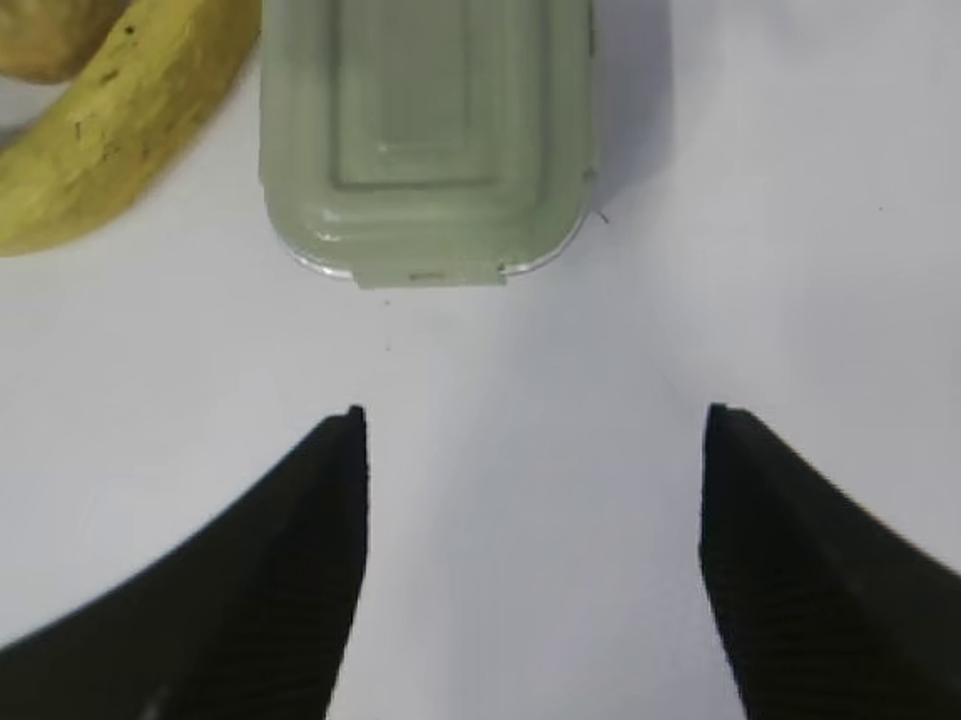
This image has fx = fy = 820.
Say how far the tool tip is from the banana at (176, 49). (Unit: cm) Format: JSON
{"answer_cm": 23.3}
